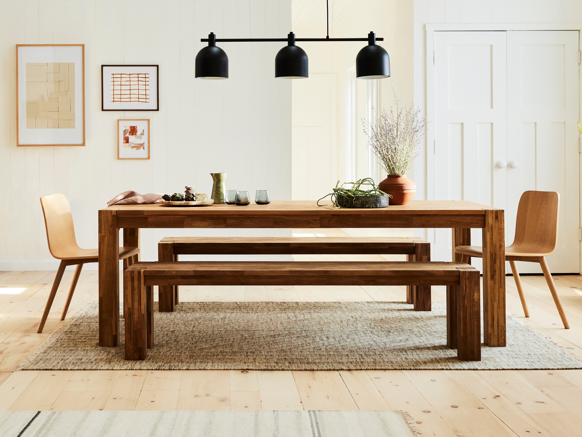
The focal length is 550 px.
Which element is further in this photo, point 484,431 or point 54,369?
point 54,369

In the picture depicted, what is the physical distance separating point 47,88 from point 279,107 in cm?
212

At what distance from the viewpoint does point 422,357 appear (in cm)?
260

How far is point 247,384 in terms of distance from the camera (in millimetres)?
2279

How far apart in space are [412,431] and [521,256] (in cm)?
161

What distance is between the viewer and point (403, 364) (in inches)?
98.6

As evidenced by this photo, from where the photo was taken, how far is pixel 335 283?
2.58m

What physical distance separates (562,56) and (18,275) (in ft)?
16.8

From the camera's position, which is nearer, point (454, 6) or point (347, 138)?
point (454, 6)

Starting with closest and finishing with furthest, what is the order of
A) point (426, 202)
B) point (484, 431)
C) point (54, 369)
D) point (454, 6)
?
point (484, 431)
point (54, 369)
point (426, 202)
point (454, 6)

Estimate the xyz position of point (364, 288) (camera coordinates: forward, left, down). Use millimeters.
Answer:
(4356, -582, 554)

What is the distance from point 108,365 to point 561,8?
458 cm

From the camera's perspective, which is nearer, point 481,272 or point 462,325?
point 462,325

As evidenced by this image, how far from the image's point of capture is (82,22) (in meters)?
5.02

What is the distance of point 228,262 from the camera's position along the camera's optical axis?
2937 mm

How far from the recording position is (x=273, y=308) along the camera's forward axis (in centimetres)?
361

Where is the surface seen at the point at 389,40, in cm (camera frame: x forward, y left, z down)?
(563, -101, -183)

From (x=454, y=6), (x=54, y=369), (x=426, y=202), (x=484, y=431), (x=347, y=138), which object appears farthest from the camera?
(x=347, y=138)

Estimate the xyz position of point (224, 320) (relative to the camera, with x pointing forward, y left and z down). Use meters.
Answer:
(3.27, 0.40, 0.61)

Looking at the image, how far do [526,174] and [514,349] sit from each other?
2510 millimetres

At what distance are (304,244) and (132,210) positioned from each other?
1138 millimetres

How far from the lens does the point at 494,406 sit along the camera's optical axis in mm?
2055

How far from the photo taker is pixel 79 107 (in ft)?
16.5
